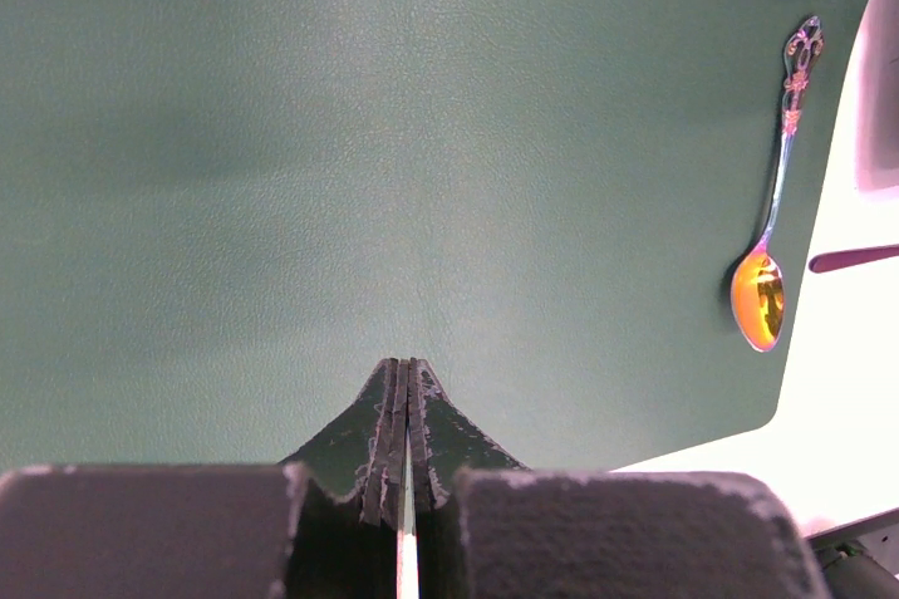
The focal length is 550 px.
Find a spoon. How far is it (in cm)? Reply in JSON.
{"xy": [769, 222], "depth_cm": 28.4}
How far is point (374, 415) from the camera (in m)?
0.100
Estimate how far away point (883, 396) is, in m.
0.374
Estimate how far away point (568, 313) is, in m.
0.281
